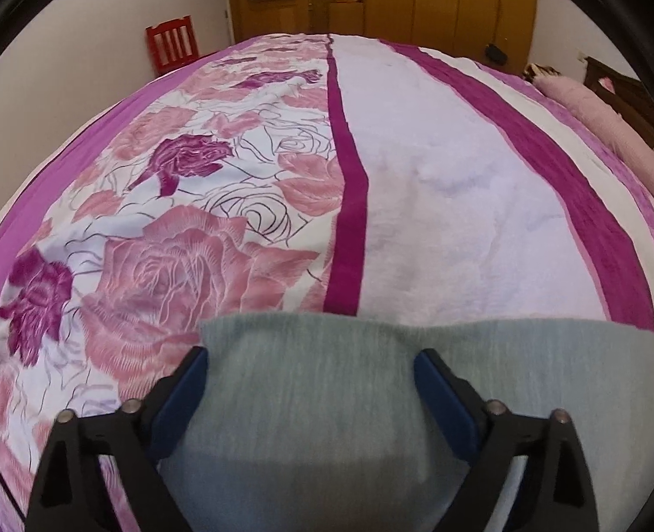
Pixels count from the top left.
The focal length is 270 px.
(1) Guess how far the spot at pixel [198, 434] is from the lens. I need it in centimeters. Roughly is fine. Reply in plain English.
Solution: The camera sees the spot at pixel [198, 434] at a depth of 8 cm.
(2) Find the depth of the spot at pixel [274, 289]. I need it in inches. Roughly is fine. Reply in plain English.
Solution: Measured from the camera, the spot at pixel [274, 289] is 4 in away.
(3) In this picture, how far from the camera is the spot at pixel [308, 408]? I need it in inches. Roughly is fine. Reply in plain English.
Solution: The range from the camera to the spot at pixel [308, 408] is 3 in.
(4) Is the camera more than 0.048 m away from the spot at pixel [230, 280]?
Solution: yes
